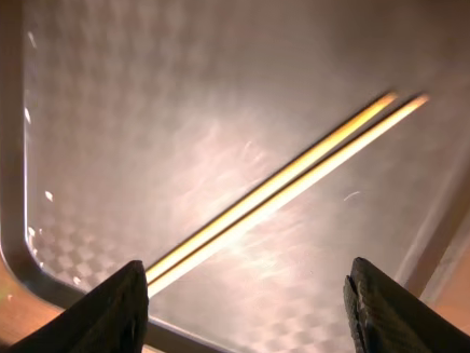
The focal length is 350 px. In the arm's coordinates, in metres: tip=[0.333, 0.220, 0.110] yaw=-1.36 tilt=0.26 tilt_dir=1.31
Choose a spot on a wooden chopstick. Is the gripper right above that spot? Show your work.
Wooden chopstick: pixel (344, 153)
Spot straight below the gripper: (289, 160)
Gap right in the image: about 0.030 m
Gap up in the image: about 0.007 m
Image right, in the arm's axes = (cos(yaw), sin(yaw)) = (cos(-1.36), sin(-1.36)) = (0.209, -0.978)
Image up, in the arm's axes = (-sin(yaw), cos(yaw)) = (0.978, 0.209)
Move = gap right * image right + gap up * image up = 0.030 * (0.209, -0.978) + 0.007 * (0.978, 0.209) = (0.013, -0.028) m
New position = tip + move = (0.333, 0.220) + (0.013, -0.028) = (0.346, 0.192) m
Distance to move = sqrt(0.013^2 + (-0.028)^2) = 0.031 m
Lined up (within 0.02 m)? 0.031 >= 0.02, so no
